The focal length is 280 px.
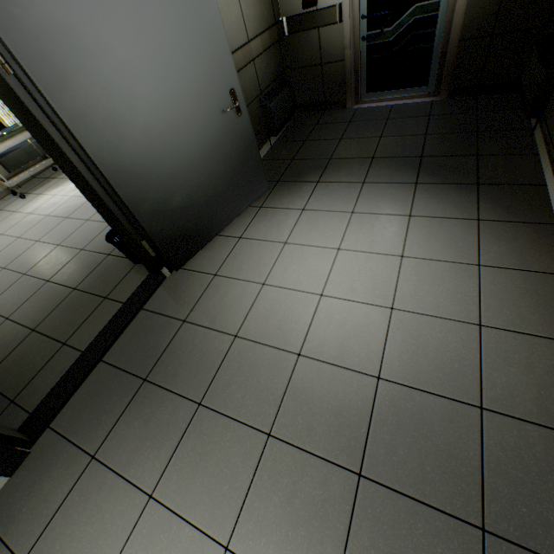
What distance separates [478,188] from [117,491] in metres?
3.46

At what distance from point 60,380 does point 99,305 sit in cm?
71

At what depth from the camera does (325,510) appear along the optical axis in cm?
130

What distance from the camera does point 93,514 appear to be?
1507mm

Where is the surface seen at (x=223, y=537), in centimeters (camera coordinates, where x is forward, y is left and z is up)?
(132, 25, -124)

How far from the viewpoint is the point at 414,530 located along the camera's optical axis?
3.91 feet

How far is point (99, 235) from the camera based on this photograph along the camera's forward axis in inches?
137

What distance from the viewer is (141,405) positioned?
1.86 m

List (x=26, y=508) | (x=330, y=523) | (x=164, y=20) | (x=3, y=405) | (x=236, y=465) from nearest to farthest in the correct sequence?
(x=330, y=523)
(x=236, y=465)
(x=26, y=508)
(x=164, y=20)
(x=3, y=405)

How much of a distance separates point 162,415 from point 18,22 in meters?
2.25

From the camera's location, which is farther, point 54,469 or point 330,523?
point 54,469

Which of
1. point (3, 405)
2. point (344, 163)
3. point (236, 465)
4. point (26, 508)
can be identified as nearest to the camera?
point (236, 465)

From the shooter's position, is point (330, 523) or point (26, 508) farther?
point (26, 508)

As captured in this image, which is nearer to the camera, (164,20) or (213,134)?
(164,20)

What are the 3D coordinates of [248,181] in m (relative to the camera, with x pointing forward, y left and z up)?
(2.92, 0.31, 1.01)

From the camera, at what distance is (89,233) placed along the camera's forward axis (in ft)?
11.7

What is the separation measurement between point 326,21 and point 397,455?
15.4 feet

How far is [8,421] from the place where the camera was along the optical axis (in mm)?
2014

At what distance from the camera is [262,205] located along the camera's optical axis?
3068mm

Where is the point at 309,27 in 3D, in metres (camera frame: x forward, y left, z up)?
(3.66, -0.43, 3.30)

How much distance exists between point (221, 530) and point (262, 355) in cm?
90

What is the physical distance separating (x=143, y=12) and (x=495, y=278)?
2.86 meters

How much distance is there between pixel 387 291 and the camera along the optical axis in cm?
199
